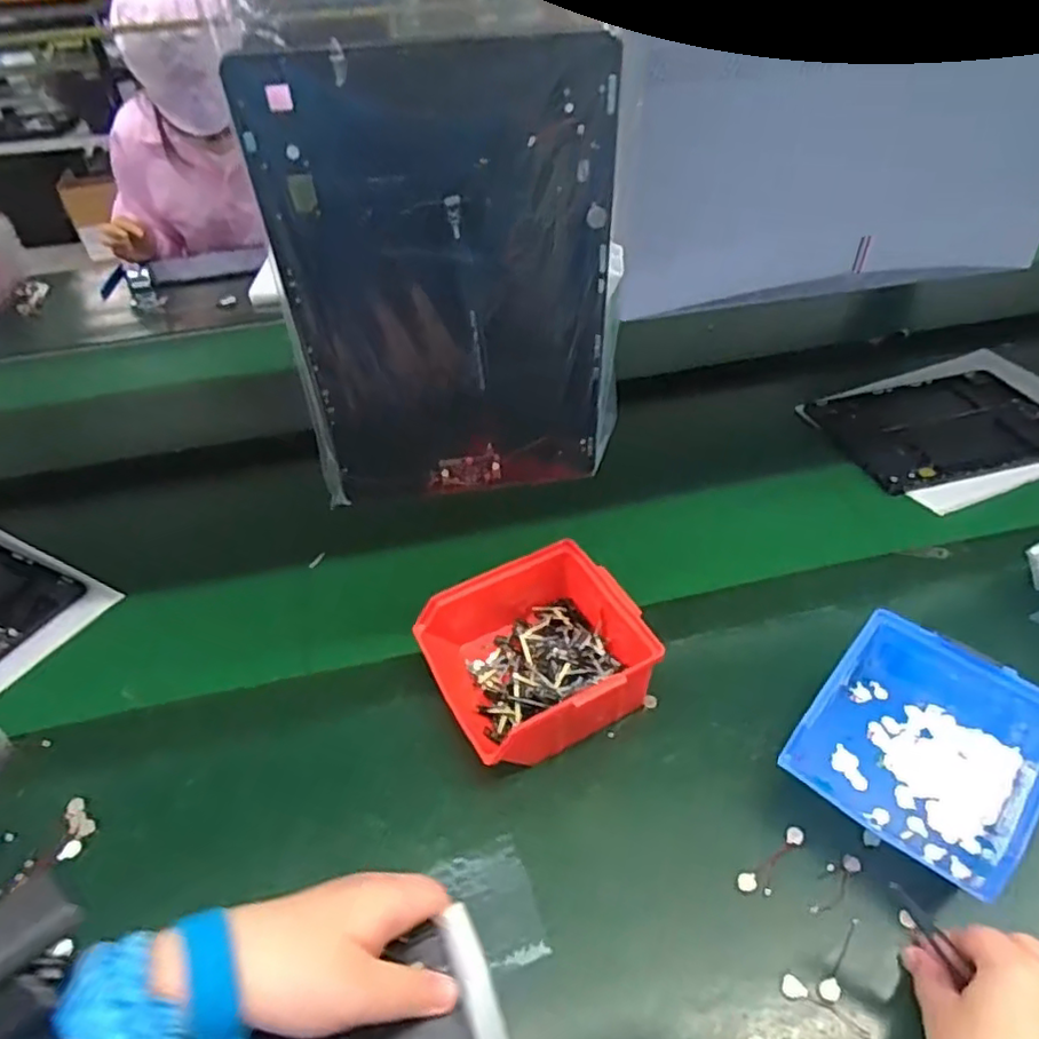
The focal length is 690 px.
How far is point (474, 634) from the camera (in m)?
0.46
